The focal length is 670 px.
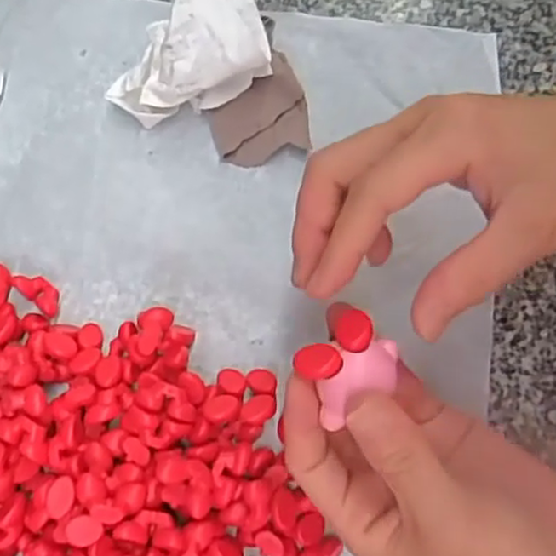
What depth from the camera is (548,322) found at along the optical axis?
0.357m

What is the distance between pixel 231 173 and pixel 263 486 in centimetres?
17.0

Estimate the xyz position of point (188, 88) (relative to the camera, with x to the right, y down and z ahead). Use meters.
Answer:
(-0.050, -0.106, 0.361)

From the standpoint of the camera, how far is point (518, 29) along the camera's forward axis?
0.391 meters

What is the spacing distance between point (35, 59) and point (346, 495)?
1.019 ft

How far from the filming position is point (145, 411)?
32.6 cm

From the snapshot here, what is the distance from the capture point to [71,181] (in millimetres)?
385

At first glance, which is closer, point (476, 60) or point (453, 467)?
point (453, 467)

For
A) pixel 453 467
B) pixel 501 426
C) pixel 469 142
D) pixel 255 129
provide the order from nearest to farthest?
pixel 469 142, pixel 453 467, pixel 501 426, pixel 255 129

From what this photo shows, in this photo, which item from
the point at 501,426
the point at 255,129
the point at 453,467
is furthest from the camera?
the point at 255,129

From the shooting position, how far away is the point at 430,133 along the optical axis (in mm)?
229

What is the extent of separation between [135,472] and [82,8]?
0.281m

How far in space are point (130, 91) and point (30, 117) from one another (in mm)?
70

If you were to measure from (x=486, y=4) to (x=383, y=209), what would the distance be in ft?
0.766

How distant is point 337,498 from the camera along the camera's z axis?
10.42 inches

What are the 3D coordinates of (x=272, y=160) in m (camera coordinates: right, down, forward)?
(-0.004, -0.069, 0.382)

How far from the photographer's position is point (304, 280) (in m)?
0.259

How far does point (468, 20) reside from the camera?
395 mm

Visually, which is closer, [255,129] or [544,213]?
[544,213]

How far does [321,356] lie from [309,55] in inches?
8.81

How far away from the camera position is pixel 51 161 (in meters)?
0.389

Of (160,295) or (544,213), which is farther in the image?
(160,295)

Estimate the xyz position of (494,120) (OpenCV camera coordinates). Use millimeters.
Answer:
(75, -55, 229)
